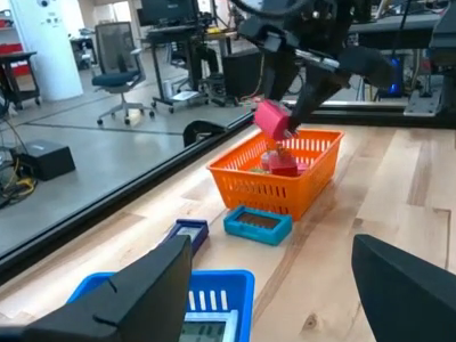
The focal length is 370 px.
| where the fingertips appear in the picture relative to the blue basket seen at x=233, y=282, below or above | above |
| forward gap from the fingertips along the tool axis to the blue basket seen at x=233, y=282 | 10.3 cm |
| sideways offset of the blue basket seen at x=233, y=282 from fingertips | left: 1.5 cm |
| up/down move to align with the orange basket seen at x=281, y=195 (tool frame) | down: 8.5 cm |
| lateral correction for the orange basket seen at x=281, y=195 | right |
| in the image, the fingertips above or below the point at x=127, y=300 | above |
